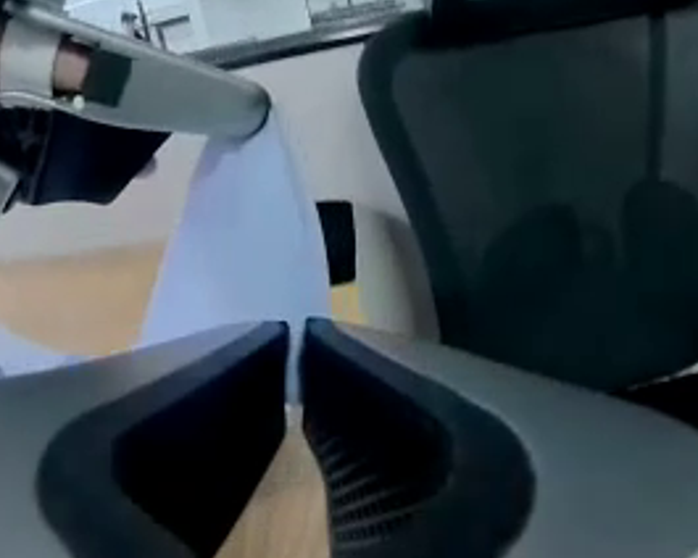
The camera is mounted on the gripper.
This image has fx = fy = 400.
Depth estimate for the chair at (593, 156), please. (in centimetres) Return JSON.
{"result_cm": 42.4}
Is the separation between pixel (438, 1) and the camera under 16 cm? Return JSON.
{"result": false}
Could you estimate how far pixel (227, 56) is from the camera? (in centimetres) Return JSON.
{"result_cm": 46.6}
